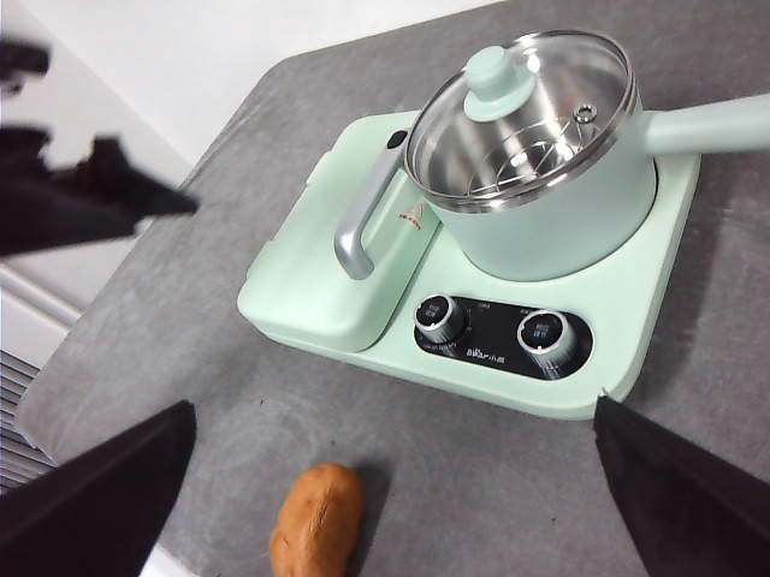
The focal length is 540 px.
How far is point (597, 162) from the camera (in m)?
0.32
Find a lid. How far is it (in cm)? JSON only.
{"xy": [535, 108], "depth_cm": 35.9}
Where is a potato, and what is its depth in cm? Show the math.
Pixel: (314, 537)
Edges: (279, 511), (358, 537)
Span in pixels = sqrt((358 - 279)^2 + (537 - 511)^2) = 83 px
True span ≈ 6.0 cm
Distance from the camera = focal length * true span / span in pixels = 540 * 6.0 / 83 = 39.0 cm
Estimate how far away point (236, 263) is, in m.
0.72
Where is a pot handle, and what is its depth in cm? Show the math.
Pixel: (730, 125)
Edges: (705, 105), (711, 152)
Span in pixels = sqrt((711 - 705)^2 + (152 - 105)^2) = 47 px
True span ≈ 2.7 cm
Distance from the camera = focal length * true span / span in pixels = 540 * 2.7 / 47 = 31.0 cm
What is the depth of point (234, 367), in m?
0.60
